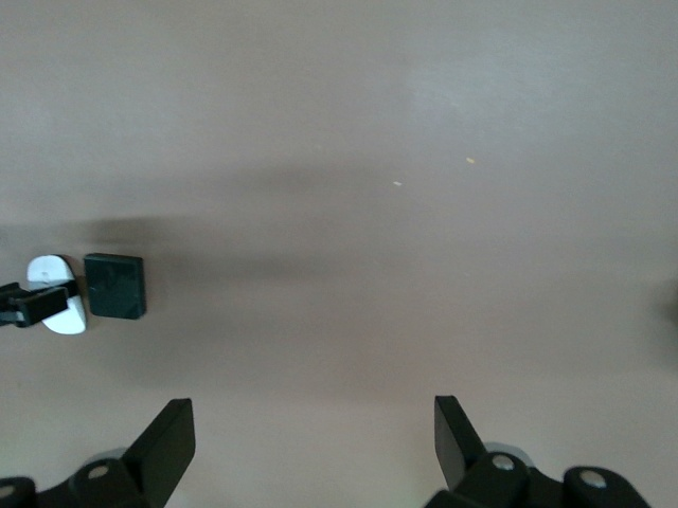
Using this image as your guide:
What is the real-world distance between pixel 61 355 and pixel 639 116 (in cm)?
78.7

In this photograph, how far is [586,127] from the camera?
16.81 inches

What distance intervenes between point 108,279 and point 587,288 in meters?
0.590

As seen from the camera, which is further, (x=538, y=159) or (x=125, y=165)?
(x=125, y=165)

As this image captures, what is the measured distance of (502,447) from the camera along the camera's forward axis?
1.817 ft

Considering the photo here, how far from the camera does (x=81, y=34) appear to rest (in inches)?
17.85

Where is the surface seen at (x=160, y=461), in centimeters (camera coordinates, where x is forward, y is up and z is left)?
(12.2, -6.2, 5.4)

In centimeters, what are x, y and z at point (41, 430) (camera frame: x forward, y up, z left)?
(63.5, -27.3, 46.9)

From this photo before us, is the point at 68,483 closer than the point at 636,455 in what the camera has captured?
Yes

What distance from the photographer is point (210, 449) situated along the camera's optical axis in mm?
609

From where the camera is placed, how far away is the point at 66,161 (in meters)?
0.500

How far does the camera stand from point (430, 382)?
53.6 cm

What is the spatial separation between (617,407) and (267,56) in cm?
60.1

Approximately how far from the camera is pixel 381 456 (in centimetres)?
58.0

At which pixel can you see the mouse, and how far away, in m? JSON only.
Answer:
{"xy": [70, 319], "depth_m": 0.550}

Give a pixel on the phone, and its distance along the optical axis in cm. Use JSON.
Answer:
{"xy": [114, 285], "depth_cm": 52.5}

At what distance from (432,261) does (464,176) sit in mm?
105

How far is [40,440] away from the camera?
0.642 m

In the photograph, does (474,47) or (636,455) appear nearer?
(474,47)
